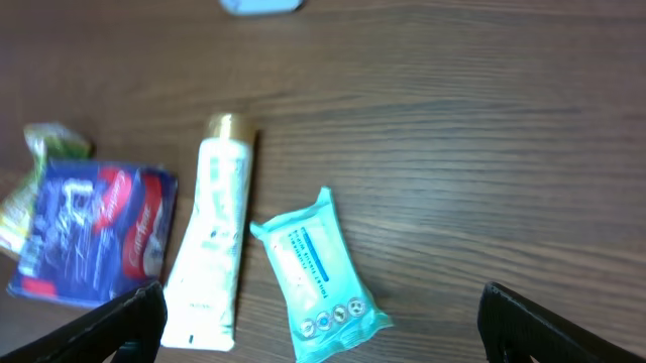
Where does the pale green printed packet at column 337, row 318 lie, in centimetres, relative to the point between the gripper's closed fingertips? Use camera axes x right, y up, z backward. -> (1.4, -7.5, -16.4)
camera frame (x right, y up, z backward): where is the white tube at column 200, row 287 relative to the fingertip point, in centimetres? -> (-10.3, -5.8, -18.5)
How far is the purple pack from the fingertips along the camera's axes (x right, y up, z backward)? Express x, y, z in centimetres as the signed offset from the fingertips to it. -> (-19.3, -2.2, -18.4)
